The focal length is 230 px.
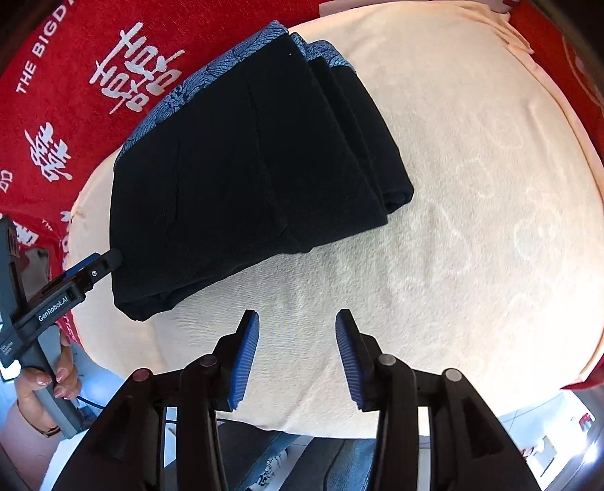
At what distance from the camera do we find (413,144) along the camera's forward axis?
0.14m

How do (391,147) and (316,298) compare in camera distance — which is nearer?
(391,147)

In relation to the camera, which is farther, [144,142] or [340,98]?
[144,142]

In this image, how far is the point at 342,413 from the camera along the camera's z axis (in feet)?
0.52

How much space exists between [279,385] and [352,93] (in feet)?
0.76

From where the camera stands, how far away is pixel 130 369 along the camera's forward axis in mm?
312

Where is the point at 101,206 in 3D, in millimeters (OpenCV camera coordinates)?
(-415, -105, 355)

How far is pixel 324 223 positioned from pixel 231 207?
53mm

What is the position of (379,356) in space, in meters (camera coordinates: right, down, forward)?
(0.030, 0.037, 0.077)

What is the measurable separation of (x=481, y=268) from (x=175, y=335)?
1.033 ft

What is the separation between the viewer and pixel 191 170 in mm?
143

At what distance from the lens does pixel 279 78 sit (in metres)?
0.12

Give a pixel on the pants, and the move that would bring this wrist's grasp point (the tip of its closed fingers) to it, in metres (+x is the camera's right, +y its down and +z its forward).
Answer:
(245, 170), offset (-0.029, -0.084, -0.009)

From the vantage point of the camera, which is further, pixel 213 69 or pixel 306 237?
pixel 213 69

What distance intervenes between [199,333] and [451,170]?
277 mm

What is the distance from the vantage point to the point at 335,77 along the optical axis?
12.2 cm

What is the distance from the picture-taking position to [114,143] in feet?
1.06

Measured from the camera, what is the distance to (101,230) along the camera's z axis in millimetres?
347
